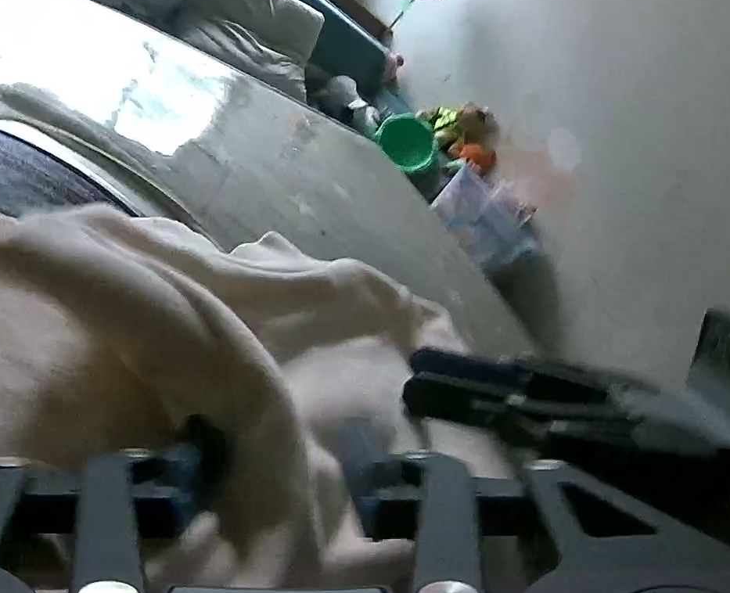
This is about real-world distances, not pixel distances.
[request] Tell me the distance between pixel (20,109) and pixel (343,103).
[reply] They're about 222.3cm apart.
[request] Can you tell how far pixel (343,103) is from the camera?
[reply] Around 236.7cm.
[request] What's the z-distance of pixel (549,148) from the camera?
[reply] Pixel (549,148) sits about 226.2cm away.
[request] depth from camera for pixel (20,109)
[reply] 26.4cm from the camera.
[request] How far is pixel (688,2) away from pixel (549,148)?
[reply] About 91.8cm.
[request] Estimate depth: pixel (37,439).
[reply] Pixel (37,439) sits about 14.8cm away.
[request] Depth of pixel (51,183) from the viewer?
[reply] Pixel (51,183) sits about 24.8cm away.
[request] distance camera pixel (27,260)
[reply] 17.4cm from the camera.
